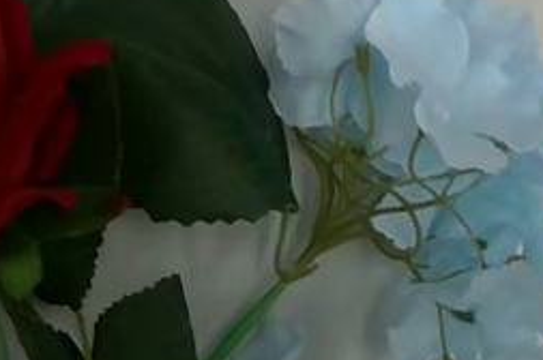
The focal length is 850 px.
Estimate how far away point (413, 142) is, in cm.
25.1
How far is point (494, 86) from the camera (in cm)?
24.0
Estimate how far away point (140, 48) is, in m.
0.229
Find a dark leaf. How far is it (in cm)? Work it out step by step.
Position in the image: (151, 348)
Opposite edges: (93, 358), (191, 334)
Apparent size = sqrt((191 - 93)**2 + (358 - 334)**2) = 101 px
Physical size ~ 2.9 cm
Distance = focal length * physical size / apparent size = 850 * 2.9 / 101 = 24.4 cm
